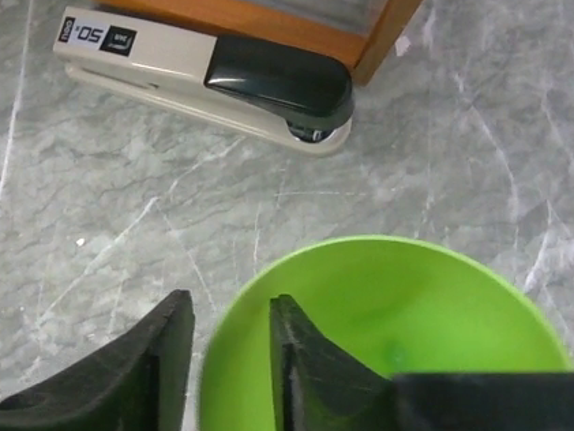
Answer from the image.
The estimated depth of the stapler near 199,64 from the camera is 0.241 m.
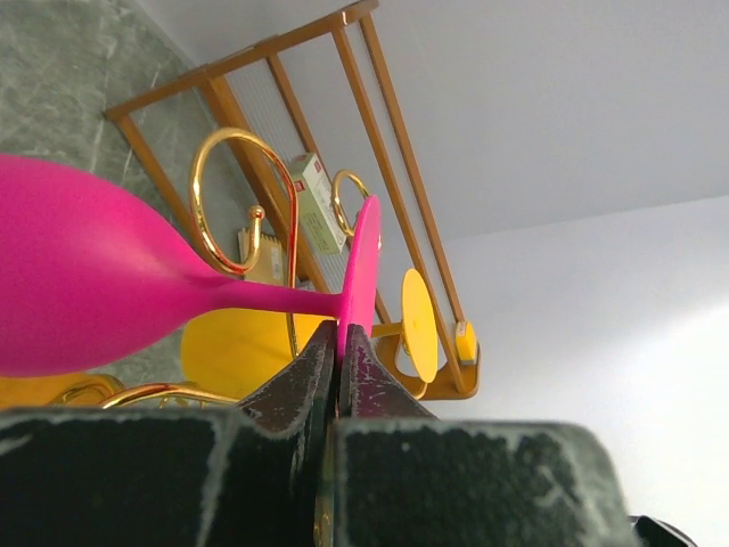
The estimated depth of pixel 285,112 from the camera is 0.547 m.
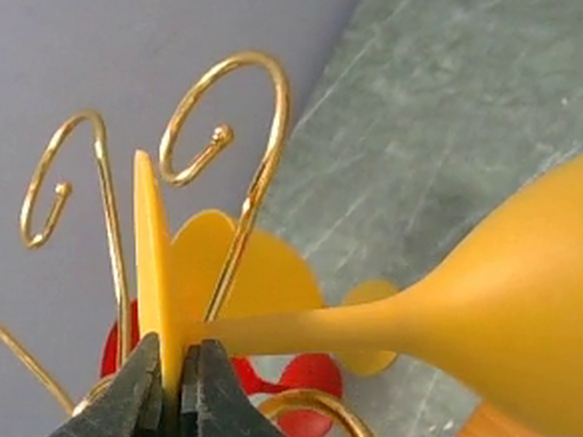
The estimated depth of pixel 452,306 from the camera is 0.164 m.
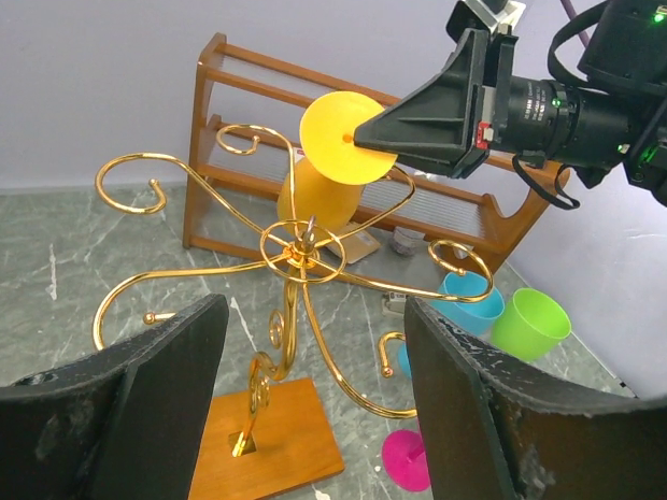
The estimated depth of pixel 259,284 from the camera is 0.662 m.
